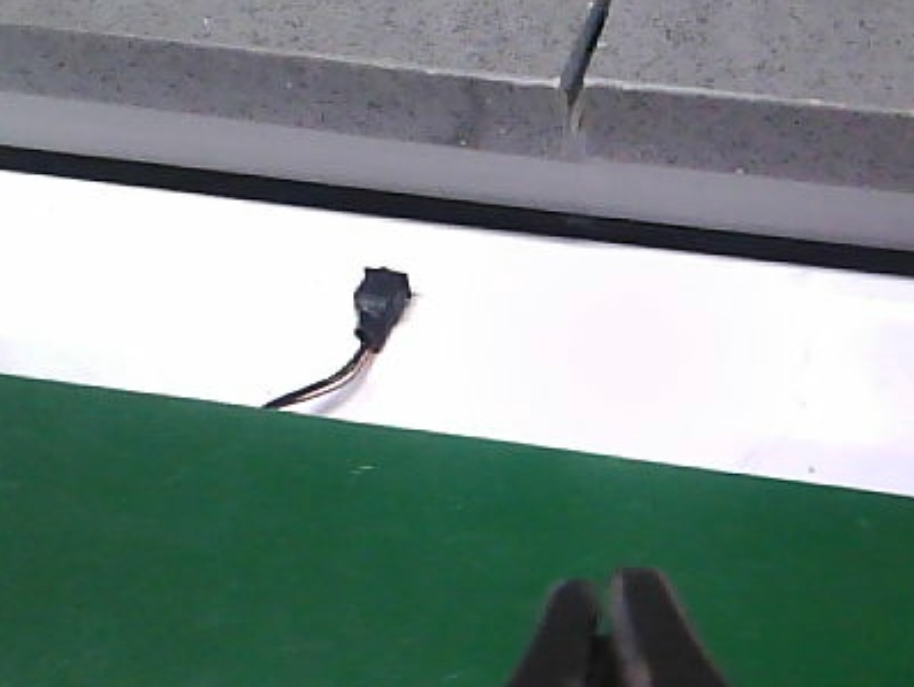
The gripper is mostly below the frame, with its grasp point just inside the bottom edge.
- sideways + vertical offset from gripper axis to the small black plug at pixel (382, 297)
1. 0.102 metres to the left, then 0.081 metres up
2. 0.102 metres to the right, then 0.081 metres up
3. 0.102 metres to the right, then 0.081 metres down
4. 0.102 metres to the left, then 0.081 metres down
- 4
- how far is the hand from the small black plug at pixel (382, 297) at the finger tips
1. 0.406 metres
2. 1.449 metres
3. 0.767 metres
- 1
